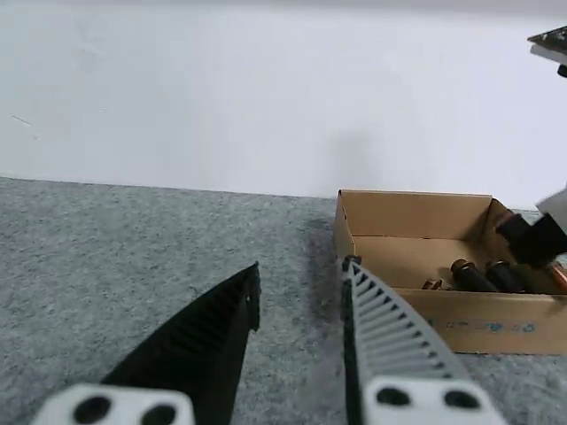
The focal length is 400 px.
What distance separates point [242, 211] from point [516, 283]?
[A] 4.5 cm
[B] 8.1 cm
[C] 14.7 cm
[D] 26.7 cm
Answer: [D]
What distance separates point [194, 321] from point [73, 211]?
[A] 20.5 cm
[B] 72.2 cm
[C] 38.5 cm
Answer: [C]
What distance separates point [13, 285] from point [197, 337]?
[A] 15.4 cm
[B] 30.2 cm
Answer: [B]
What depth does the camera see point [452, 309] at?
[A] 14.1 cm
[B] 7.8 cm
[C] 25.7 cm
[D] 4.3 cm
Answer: [C]
